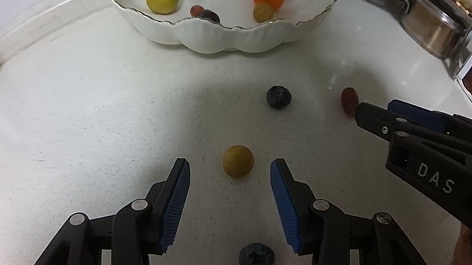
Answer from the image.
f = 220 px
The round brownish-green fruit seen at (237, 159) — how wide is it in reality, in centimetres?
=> Somewhere near 2 centimetres.
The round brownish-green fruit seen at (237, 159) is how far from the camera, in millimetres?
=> The depth is 148 millimetres.
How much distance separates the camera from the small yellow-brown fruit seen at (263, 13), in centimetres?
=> Roughly 25 centimetres.
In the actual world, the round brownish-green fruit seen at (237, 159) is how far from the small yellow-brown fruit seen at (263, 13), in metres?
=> Somewhere around 0.19 metres.
